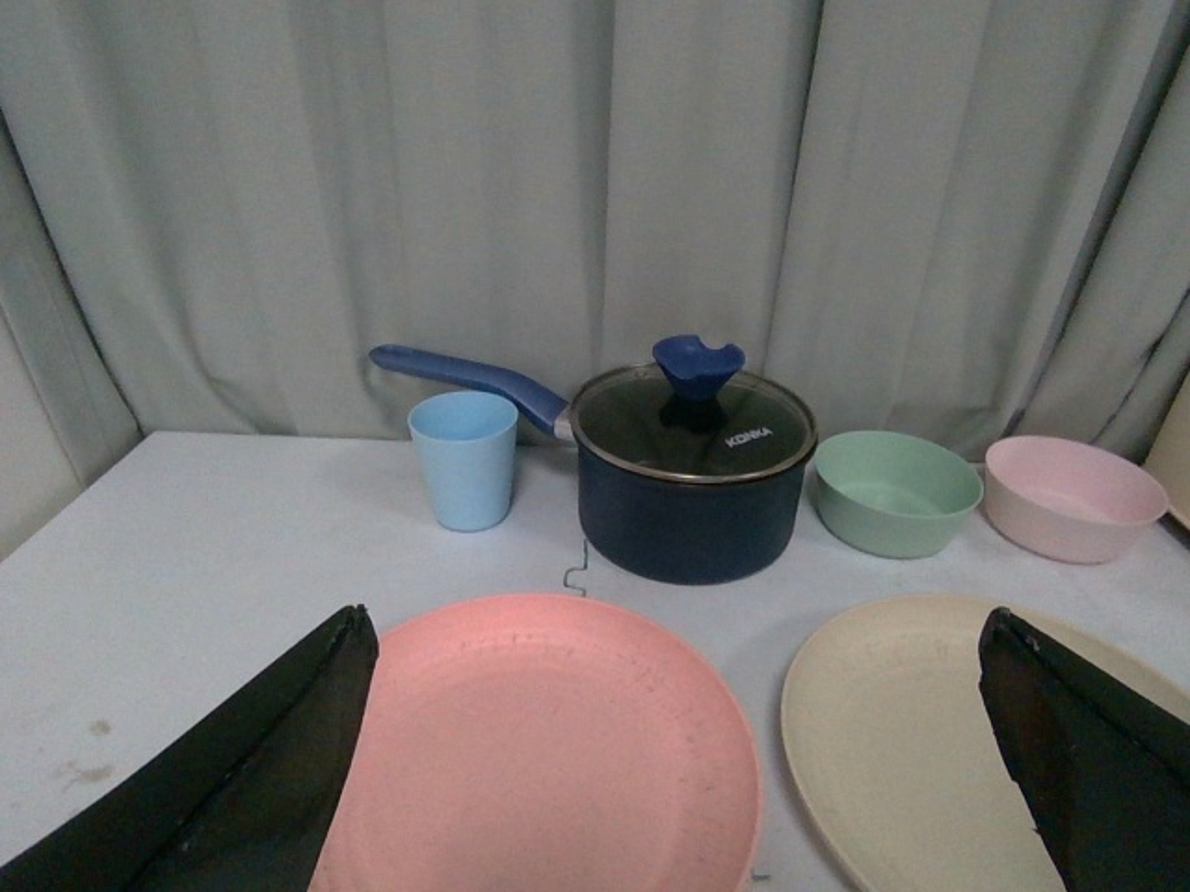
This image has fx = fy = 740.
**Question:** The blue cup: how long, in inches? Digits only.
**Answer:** 4.1

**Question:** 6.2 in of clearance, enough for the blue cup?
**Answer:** yes

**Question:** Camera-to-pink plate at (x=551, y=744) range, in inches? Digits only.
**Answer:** 15.2

